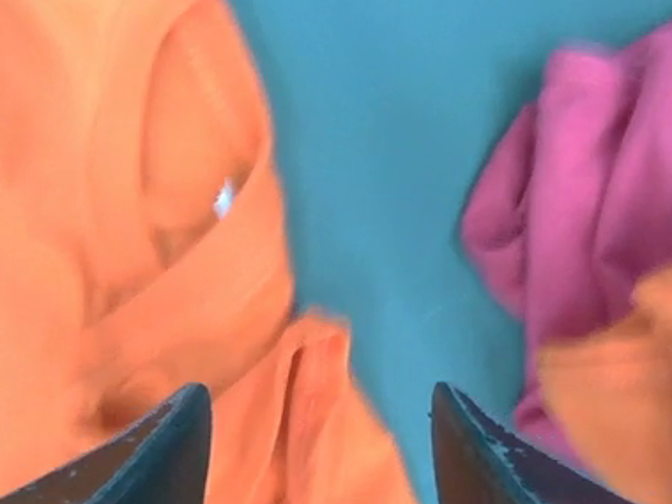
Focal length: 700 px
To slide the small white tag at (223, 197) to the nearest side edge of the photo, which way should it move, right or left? left
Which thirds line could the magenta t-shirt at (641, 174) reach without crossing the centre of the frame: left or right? right
